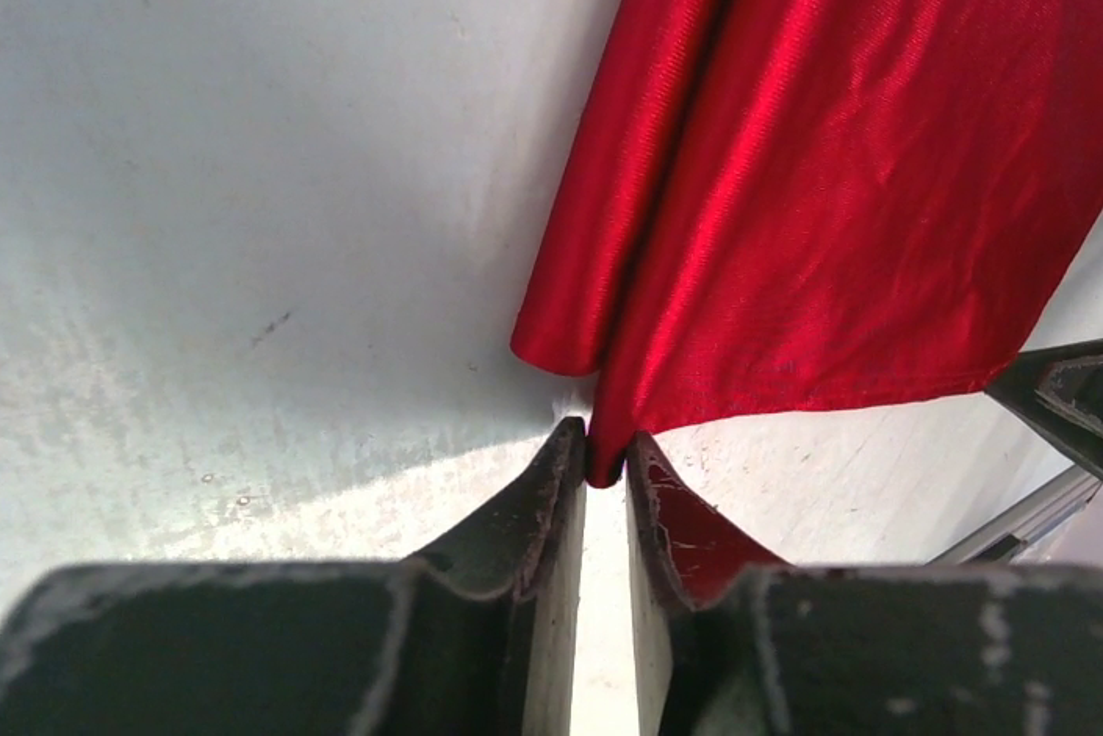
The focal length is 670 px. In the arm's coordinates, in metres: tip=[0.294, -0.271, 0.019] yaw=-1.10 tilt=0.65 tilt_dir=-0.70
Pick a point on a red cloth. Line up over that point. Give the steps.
Red cloth: at (855, 144)
Where the gripper would land: (579, 418)
Offset right in the image ≈ 0.076 m
Offset up in the image ≈ 0.050 m
Image right, in the arm's axes = (cos(yaw), sin(yaw)) = (cos(-1.10), sin(-1.10)) = (0.454, -0.891)
Image up, in the arm's axes = (-sin(yaw), cos(yaw)) = (0.891, 0.454)
Move = offset right * image right + offset up * image up = 0.076 * (0.454, -0.891) + 0.050 * (0.891, 0.454) = (0.079, -0.045) m
Target = tip + move = (0.294, -0.271) + (0.079, -0.045) = (0.373, -0.316) m
Distance to move = sqrt(0.079^2 + (-0.045)^2) = 0.091 m
Already lined up (within 0.02 m)? 0.091 >= 0.02, so no
